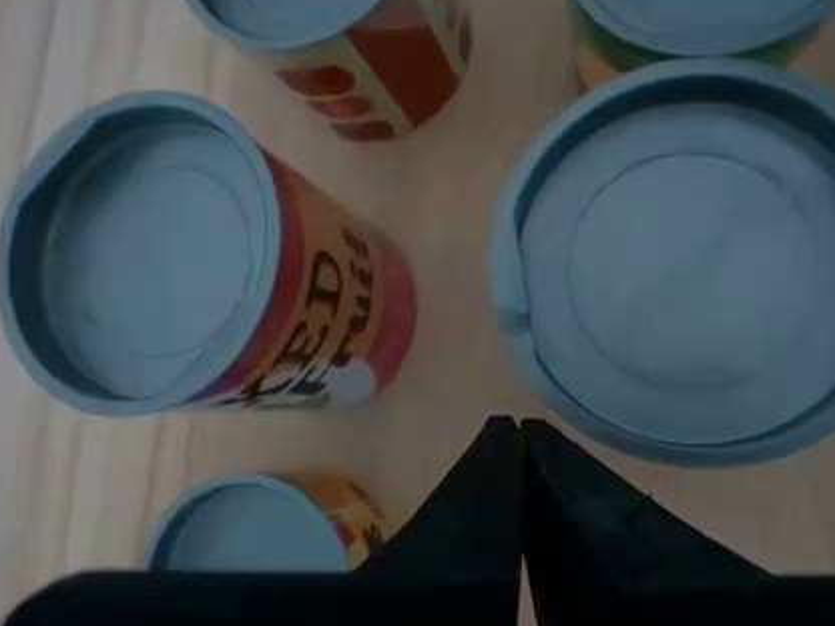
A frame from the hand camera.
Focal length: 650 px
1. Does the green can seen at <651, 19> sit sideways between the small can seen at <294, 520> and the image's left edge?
no
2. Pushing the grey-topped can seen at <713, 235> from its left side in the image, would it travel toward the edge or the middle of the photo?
the edge
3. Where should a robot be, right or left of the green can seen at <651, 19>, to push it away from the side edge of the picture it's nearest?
right
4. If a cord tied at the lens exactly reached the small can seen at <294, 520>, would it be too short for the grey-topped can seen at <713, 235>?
no
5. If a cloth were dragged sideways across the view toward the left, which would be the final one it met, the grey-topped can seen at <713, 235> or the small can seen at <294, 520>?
the small can
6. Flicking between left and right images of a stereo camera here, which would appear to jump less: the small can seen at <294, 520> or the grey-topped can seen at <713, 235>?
the small can
